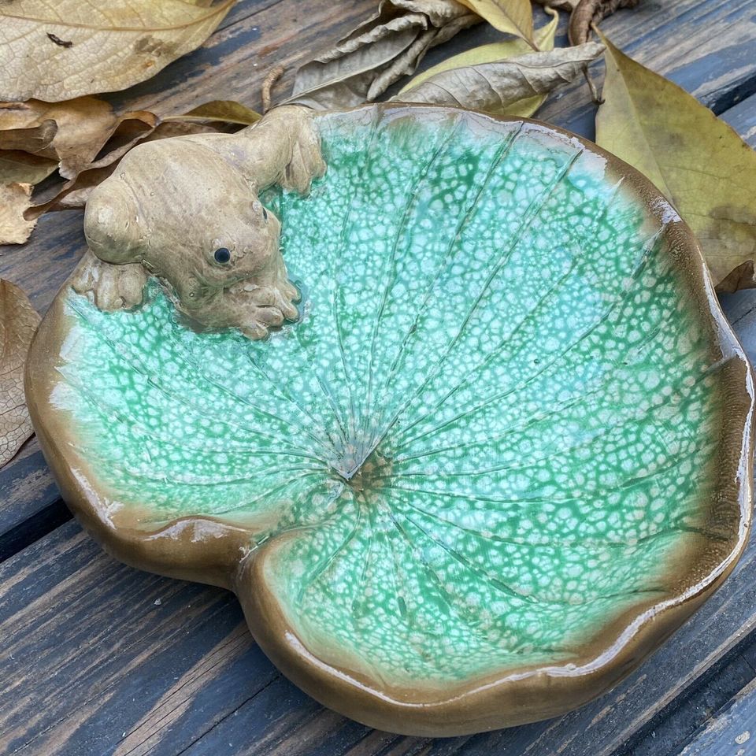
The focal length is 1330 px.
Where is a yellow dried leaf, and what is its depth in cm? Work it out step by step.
Position in the image: (493, 56)
Opposite edges: (400, 90), (553, 48)
Span in the image = sqrt((553 - 400)^2 + (90 - 48)^2) = 159 px
True span ≈ 5.6 cm
Depth = focal length * true span / span in the image = 1330 * 5.6 / 159 = 46.8 cm
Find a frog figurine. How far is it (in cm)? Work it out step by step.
Position in the image: (201, 224)
Opposite edges: (88, 294), (320, 146)
Span in the image = sqrt((320 - 88)^2 + (294 - 146)^2) = 275 px
True span ≈ 8.0 cm
Depth = focal length * true span / span in the image = 1330 * 8.0 / 275 = 38.7 cm
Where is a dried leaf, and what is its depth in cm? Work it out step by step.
Position in the image: (505, 79)
Opposite edges: (391, 98), (602, 51)
Span in the image = sqrt((602 - 391)^2 + (98 - 51)^2) = 216 px
True span ≈ 7.3 cm
Depth = focal length * true span / span in the image = 1330 * 7.3 / 216 = 44.9 cm
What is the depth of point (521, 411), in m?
0.401
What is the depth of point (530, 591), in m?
0.372
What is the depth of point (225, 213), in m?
0.379
